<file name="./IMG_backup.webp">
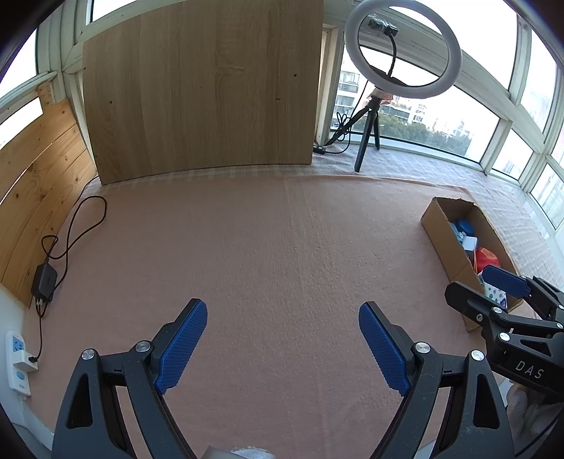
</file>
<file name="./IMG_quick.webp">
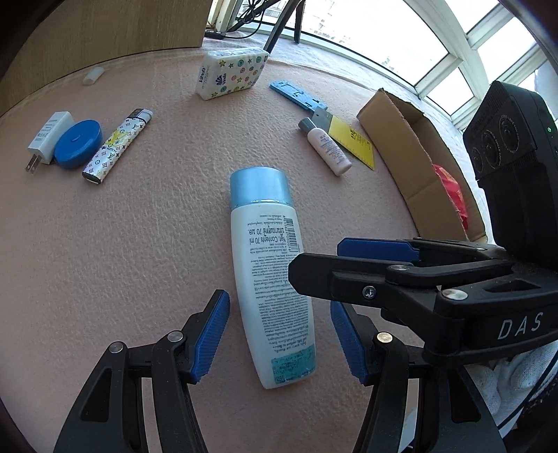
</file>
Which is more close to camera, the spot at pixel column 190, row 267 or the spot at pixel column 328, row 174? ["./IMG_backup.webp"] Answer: The spot at pixel column 190, row 267
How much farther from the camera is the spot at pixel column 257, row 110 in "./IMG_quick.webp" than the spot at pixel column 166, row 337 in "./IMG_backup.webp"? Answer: 128 mm
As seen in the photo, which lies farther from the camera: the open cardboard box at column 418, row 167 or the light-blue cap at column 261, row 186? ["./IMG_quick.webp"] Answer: The open cardboard box
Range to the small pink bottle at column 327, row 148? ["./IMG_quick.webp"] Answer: 194 mm
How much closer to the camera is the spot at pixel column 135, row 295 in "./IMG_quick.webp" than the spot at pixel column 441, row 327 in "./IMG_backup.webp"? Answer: 140 mm
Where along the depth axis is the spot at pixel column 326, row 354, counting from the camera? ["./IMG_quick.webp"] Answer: 139 mm
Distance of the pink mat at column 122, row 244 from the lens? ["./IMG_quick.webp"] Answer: 113 mm
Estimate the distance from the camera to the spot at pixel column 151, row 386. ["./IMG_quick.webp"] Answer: 90 mm
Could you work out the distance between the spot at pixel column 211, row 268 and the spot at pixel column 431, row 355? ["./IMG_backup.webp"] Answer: 283 mm
